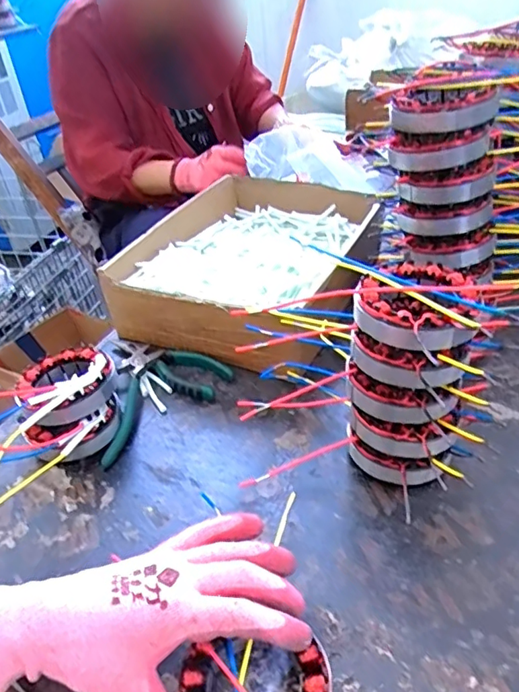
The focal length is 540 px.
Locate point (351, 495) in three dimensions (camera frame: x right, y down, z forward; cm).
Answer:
(7.5, 12.2, 44.2)

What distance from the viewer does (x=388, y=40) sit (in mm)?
1380

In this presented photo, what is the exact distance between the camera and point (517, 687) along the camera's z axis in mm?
323

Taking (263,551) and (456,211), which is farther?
(456,211)

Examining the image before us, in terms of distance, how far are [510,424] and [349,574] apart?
0.695 feet

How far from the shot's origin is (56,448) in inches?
18.00

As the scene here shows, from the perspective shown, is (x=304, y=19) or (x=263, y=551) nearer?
(x=263, y=551)

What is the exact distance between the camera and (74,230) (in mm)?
1140

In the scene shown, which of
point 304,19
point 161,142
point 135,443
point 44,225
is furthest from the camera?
point 304,19

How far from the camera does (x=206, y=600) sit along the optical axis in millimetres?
305

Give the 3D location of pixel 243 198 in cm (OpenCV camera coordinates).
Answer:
(-2.4, -21.3, 78.1)

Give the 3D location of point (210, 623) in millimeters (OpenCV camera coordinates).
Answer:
(-28, 155, 301)

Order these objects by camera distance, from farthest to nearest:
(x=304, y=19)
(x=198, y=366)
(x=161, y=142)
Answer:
(x=304, y=19) > (x=161, y=142) > (x=198, y=366)

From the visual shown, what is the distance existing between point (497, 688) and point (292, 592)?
133 mm

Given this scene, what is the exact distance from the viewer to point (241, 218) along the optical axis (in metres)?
0.772

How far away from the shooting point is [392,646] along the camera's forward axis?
1.137 feet

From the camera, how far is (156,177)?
38.46 inches

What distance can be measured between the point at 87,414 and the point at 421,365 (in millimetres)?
283

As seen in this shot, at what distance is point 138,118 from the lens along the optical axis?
105.1 cm

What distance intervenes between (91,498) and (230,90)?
91.6cm

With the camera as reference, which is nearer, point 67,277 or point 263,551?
point 263,551

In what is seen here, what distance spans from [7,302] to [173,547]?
105.3 centimetres

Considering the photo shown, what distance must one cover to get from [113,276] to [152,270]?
0.188 ft
